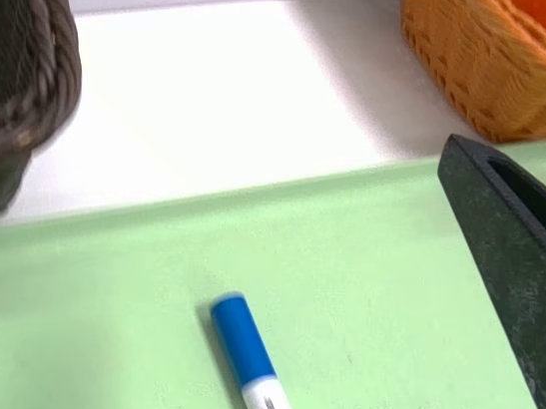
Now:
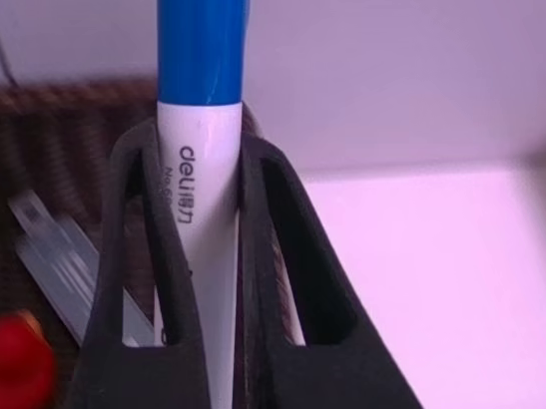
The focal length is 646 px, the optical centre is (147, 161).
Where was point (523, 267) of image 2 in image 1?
[296, 63]
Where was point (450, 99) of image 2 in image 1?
out of view
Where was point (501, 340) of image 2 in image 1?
[283, 114]
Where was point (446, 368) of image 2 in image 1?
[236, 137]
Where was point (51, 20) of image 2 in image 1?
out of view
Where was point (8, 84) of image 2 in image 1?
out of view
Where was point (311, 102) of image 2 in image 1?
out of view
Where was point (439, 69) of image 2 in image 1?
out of view
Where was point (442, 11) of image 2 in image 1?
out of view
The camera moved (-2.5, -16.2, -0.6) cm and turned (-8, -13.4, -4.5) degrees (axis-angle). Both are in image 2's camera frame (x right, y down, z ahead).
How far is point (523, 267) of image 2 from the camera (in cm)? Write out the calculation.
Match in image 1: (296, 63)
Lens distortion: small
Corrected for the turn = (296, 63) rotated by (8, 13.4, 4.5) degrees = (488, -26)
Parallax in y = -26 - 267 = -293 px
Pixels from centre = -26 - 161 = -187 px
Depth = (focal length × move down - pixels from centre × move ahead) / parallax = (646 × (-16.2) - (-187) × (-0.6)) / (-293) = (-10465.2 - 112.2) / (-293) = -10577.4 / (-293) = 36.1 cm
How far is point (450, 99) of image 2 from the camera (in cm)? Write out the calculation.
Match in image 1: out of view, so can't triangulate
Depth ≈ 34.4 cm
